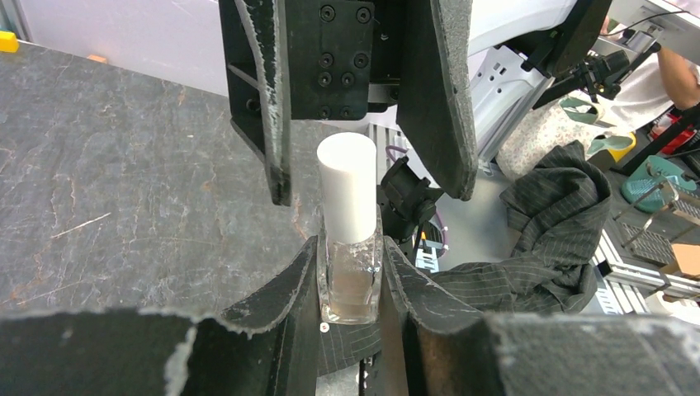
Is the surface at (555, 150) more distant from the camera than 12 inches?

Yes.

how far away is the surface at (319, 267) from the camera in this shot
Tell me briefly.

Roughly 4.5 inches.

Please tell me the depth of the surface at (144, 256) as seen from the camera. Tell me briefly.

18.3 inches, roughly.

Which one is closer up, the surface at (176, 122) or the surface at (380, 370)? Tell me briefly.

The nearer one is the surface at (380, 370).

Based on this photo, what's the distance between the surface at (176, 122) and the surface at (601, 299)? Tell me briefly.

About 34.0 inches, straight-line.

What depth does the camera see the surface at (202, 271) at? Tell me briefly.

The camera is 18.8 inches from the surface at (202, 271).

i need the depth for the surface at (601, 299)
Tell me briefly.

I'd say 26.6 inches.

